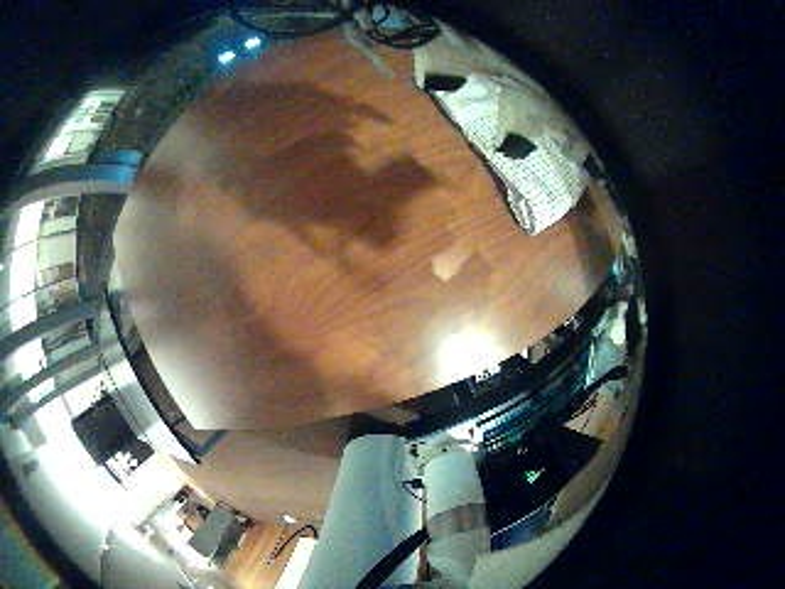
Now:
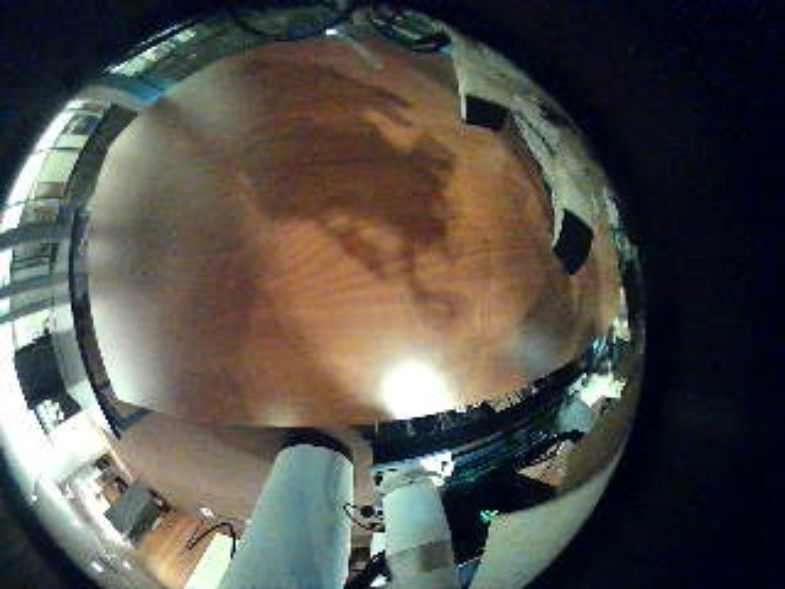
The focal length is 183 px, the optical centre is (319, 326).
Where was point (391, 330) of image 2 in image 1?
[369, 340]
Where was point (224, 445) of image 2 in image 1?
[295, 451]
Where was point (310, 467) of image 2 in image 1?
[374, 455]
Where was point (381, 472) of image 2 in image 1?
[414, 446]
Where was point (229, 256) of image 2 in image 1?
[251, 318]
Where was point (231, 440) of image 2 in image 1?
[301, 445]
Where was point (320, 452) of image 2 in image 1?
[381, 439]
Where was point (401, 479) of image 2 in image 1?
[434, 450]
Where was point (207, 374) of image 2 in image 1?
[261, 394]
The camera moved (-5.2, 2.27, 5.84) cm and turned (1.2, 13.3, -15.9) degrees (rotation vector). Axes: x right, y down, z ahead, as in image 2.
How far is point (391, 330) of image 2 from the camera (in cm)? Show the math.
In image 1: (369, 340)
Lens distortion: small
Without the rotation = (369, 340) rotated by (-1.2, -13.3, 15.9) degrees = (320, 350)
Shift in x = 320 - 391 = -71 px
Pixels from centre = 320 - 319 = 1 px
Depth = (focal length * move right - pixels from centre * move ahead) / shift = (183 * (-5.2) - 1 * 5.84) / (-71) = (-951.6 - 5.84) / (-71) = -957.44 / (-71) = 13.5 cm
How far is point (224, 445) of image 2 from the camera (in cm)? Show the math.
In image 1: (295, 451)
Lens distortion: too large to triangulate
Depth ~ 119.1 cm
